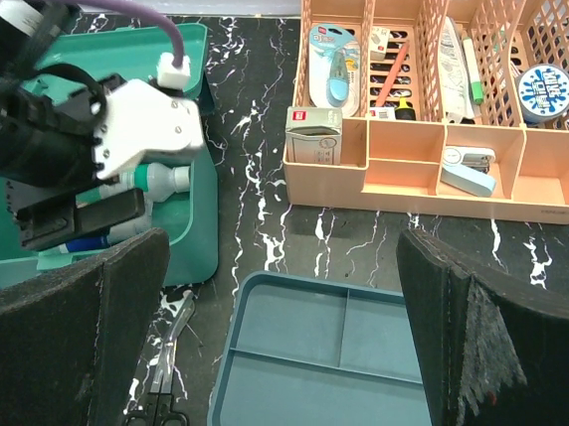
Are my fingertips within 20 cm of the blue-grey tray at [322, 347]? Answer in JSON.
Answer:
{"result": false}
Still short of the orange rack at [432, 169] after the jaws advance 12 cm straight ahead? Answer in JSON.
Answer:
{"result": true}
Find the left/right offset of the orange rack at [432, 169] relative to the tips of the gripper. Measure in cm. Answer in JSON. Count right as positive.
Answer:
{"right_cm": 15.0}
